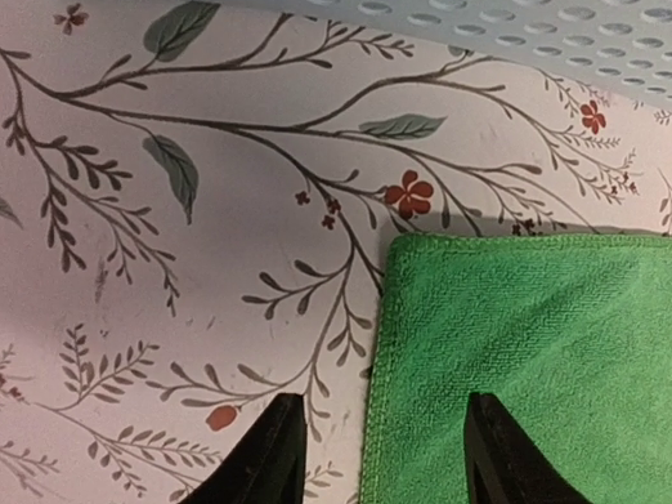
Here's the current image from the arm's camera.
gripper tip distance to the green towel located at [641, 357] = 0.152 metres
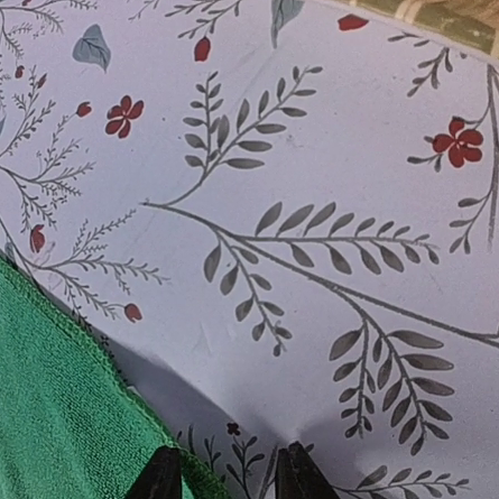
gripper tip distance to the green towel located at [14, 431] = 0.112 metres
